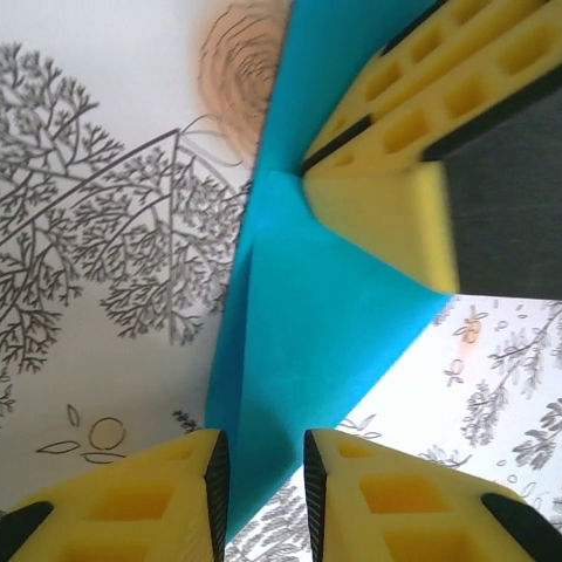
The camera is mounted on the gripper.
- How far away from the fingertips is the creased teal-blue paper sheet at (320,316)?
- Distance is 3.9 centimeters.
